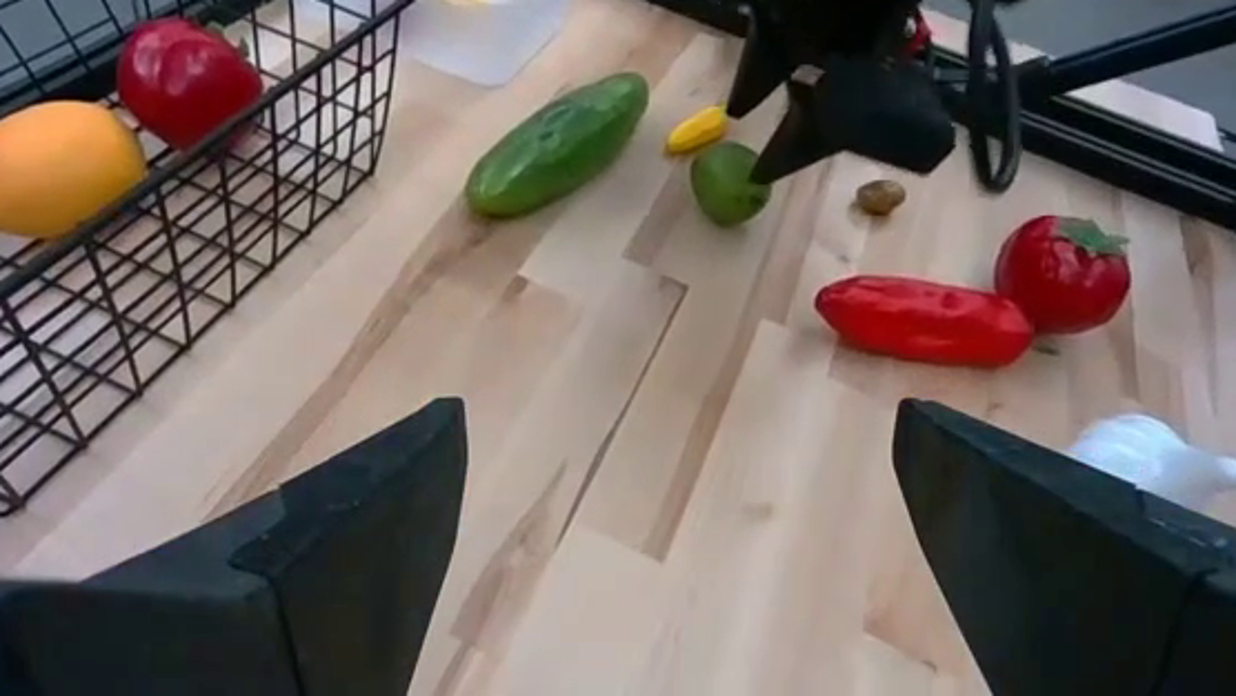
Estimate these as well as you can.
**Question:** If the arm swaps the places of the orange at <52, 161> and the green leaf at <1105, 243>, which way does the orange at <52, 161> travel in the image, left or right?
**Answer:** right

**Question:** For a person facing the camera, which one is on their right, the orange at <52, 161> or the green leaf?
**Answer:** the orange

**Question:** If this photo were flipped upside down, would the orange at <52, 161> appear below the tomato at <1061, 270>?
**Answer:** yes

